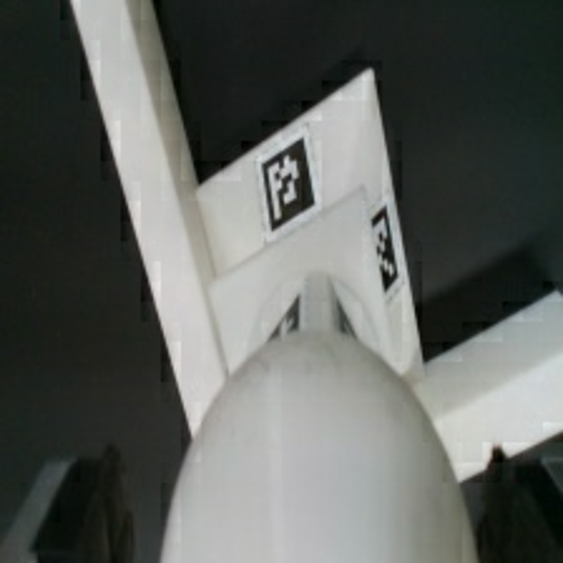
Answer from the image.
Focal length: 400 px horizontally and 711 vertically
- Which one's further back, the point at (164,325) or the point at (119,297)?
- the point at (119,297)
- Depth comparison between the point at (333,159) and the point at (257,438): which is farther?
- the point at (333,159)
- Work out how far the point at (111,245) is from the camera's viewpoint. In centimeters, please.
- 20 cm
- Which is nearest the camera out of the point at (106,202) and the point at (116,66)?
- the point at (116,66)
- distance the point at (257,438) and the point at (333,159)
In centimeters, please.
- 12 cm
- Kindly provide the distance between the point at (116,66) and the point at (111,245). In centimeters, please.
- 6 cm
